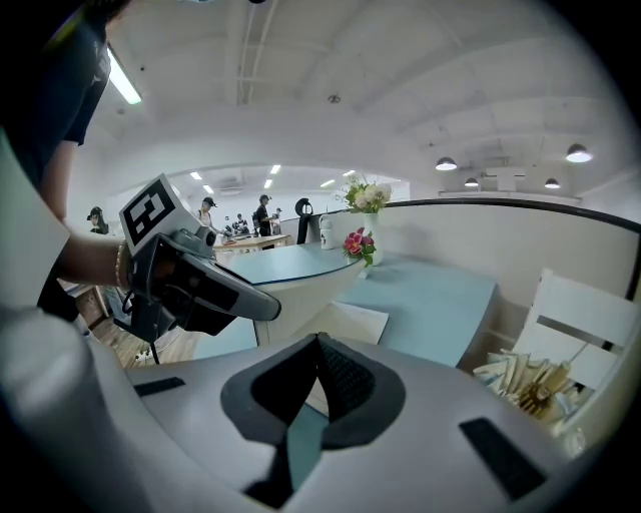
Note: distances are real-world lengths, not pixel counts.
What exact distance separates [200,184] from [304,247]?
18.088 feet

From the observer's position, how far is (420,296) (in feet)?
1.07

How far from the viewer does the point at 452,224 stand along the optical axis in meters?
0.46

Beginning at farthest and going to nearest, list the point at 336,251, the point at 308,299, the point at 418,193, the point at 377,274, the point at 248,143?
the point at 418,193 → the point at 248,143 → the point at 336,251 → the point at 377,274 → the point at 308,299

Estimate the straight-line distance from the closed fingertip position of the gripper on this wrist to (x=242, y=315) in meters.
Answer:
0.06

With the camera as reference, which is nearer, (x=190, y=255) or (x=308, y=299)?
(x=190, y=255)

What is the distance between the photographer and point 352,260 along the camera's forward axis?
17.39 inches

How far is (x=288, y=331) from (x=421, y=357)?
191 millimetres

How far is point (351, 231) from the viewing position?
1009mm

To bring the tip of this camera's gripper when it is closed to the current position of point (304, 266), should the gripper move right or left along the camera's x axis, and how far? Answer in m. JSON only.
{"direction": "left", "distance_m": 0.059}

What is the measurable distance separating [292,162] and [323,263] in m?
2.77

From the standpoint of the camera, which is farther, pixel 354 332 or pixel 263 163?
pixel 263 163

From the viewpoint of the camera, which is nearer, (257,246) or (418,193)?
(257,246)

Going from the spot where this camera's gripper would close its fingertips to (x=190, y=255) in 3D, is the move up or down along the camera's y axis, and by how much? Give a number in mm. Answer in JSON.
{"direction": "up", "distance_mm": 56}

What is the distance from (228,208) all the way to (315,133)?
374.4cm

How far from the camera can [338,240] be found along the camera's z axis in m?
1.14

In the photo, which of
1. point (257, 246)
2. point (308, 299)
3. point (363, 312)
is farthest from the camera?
point (257, 246)

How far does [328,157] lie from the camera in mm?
2836

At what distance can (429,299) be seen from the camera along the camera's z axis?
30.7 centimetres

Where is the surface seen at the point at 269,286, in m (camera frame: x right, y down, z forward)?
(-0.050, 0.026, 0.145)

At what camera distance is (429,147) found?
329.2 centimetres

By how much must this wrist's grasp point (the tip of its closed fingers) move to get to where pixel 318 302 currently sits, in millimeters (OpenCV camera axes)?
(5, 0, 77)

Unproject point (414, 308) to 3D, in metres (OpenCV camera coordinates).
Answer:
(0.202, 0.104, 0.285)

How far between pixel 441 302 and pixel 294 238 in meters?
2.10

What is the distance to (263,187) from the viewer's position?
468.6 cm

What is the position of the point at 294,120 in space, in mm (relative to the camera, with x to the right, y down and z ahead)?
(-494, -2712, 2299)

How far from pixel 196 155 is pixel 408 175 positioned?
16.962 ft
